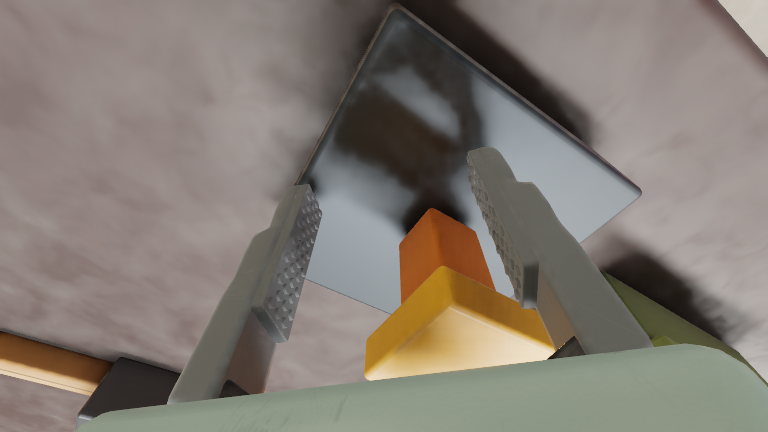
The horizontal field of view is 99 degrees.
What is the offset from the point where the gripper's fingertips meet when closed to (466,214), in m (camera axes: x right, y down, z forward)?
(0.035, 0.015, 0.014)

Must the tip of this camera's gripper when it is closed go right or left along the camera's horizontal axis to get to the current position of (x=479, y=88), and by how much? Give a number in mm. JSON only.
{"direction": "right", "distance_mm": 31}

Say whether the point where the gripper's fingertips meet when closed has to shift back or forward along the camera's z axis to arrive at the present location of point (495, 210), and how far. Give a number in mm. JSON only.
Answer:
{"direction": "back", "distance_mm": 44}

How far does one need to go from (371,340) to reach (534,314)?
53mm

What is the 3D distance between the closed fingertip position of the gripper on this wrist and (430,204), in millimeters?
24

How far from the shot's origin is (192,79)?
0.159 meters

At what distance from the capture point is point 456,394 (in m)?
0.038

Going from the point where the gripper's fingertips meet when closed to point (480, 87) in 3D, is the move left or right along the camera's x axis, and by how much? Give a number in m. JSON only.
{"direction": "right", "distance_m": 0.032}

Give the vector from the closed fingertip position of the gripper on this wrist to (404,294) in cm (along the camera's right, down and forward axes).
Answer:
(0.5, 4.6, -1.0)

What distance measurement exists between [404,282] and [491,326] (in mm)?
46

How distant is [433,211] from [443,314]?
0.060m

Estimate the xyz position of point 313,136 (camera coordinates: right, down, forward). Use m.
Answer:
(-0.038, -0.042, 0.175)

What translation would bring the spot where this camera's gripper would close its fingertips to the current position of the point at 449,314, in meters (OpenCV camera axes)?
(0.014, 0.041, -0.050)

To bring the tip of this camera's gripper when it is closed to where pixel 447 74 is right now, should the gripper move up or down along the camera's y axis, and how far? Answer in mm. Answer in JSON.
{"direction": "up", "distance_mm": 33}

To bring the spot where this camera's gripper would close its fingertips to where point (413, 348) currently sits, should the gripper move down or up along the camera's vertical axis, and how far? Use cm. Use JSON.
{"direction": "down", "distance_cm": 5.4}

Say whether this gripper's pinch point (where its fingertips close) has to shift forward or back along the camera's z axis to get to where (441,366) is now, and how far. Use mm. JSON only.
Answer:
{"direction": "back", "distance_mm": 36}

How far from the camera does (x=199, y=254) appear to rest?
0.226 m

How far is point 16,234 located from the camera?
218 mm

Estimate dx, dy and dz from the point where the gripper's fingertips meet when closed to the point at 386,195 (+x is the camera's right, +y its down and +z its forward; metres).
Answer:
(-0.001, 0.007, 0.009)

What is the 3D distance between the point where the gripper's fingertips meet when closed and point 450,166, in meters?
0.025
